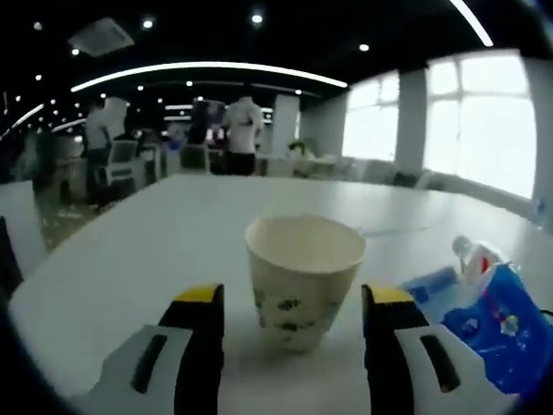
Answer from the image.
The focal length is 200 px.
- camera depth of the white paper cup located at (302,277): 8cm
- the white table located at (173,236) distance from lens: 26cm
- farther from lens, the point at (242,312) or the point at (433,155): the point at (433,155)
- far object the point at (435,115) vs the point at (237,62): the point at (237,62)
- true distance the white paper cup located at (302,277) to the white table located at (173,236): 24cm
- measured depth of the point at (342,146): 427cm
